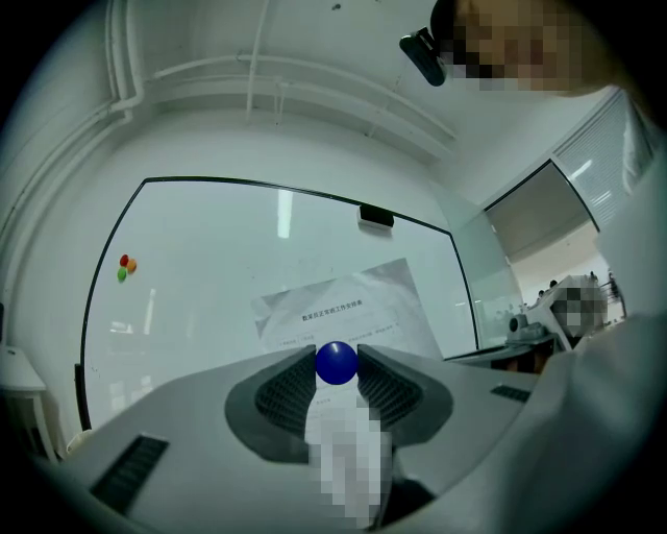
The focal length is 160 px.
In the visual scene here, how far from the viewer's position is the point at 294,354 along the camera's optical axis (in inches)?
3.79

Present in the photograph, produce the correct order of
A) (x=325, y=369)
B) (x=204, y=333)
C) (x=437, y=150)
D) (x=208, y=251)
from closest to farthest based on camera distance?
(x=325, y=369), (x=204, y=333), (x=208, y=251), (x=437, y=150)

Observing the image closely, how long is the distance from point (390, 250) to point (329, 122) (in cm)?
190.6

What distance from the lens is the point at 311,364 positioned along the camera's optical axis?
0.102 meters

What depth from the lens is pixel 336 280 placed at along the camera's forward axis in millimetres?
345

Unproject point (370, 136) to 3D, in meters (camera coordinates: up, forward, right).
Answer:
(1.606, 1.575, 0.431)

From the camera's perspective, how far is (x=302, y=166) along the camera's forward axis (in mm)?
899

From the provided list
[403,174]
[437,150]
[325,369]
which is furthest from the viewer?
[437,150]

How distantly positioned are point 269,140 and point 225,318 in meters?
1.300

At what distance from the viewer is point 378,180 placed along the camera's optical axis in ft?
3.564

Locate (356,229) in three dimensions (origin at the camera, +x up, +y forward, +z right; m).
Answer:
(0.102, 0.425, 0.060)

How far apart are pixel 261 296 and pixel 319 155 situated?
44.91 inches

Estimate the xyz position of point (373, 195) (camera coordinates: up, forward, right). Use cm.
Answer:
(47.1, 96.7, 25.2)

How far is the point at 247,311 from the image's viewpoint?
26.4 centimetres

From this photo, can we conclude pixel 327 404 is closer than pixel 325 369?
No

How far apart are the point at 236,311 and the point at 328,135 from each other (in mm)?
1689

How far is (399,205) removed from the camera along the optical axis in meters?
1.008

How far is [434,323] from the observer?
390 millimetres

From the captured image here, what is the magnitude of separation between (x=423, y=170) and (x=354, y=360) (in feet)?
7.522

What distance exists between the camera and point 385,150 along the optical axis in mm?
1499

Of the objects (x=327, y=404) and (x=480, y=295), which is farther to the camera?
(x=480, y=295)

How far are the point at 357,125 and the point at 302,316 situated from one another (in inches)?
84.77

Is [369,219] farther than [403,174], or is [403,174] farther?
[403,174]
